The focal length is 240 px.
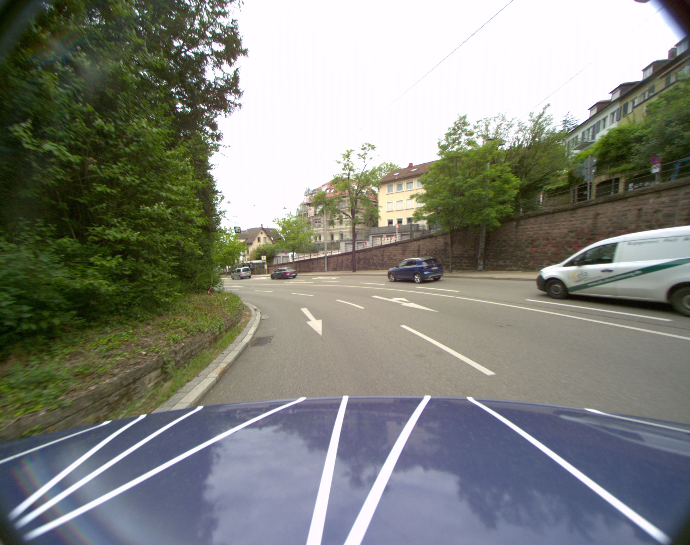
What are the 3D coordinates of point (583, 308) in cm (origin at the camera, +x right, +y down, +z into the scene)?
(636, 90, 649)

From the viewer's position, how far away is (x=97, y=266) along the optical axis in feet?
13.3

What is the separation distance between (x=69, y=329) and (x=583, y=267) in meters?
10.6

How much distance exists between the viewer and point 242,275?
37614mm

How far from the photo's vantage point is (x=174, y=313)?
5602mm

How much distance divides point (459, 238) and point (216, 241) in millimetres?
18286

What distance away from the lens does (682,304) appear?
480 cm

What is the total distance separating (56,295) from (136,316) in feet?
5.11

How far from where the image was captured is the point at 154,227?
4.68m

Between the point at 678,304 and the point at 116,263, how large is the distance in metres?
11.0

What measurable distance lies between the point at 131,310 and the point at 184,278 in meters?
3.51

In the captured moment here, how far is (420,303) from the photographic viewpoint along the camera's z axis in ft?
30.9

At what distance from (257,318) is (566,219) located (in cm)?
1708

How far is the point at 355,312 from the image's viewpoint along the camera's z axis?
9.12m

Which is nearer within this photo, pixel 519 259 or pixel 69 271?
pixel 69 271

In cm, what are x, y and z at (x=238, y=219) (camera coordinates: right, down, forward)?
(-527, -275, 1190)

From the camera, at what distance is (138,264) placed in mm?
4570

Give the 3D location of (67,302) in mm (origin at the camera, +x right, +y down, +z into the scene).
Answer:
(-3826, 381, 3326)

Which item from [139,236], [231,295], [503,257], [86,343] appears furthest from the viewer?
[503,257]

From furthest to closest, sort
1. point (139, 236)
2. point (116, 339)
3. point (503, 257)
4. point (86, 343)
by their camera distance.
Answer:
point (503, 257), point (139, 236), point (116, 339), point (86, 343)

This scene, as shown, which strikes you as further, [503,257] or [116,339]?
[503,257]

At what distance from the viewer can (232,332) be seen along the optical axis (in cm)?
673

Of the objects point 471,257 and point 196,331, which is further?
point 471,257
